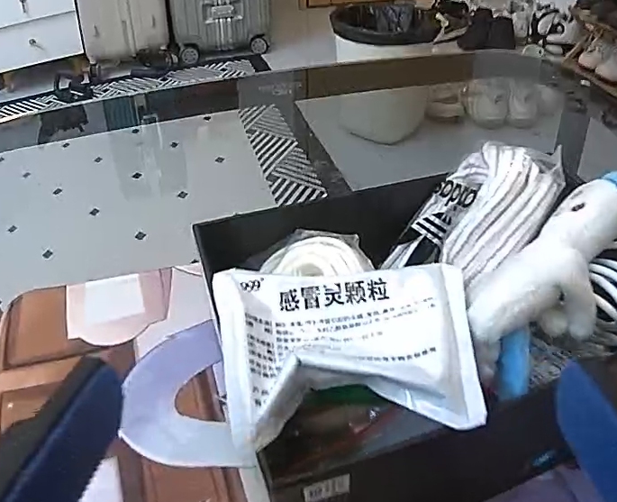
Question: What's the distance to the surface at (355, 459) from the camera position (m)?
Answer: Roughly 0.133 metres.

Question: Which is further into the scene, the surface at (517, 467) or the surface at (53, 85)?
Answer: The surface at (53, 85).

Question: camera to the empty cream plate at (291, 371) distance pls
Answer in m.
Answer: Not in the image.

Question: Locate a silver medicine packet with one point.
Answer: (353, 336)

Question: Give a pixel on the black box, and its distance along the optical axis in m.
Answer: (434, 471), 0.154 metres

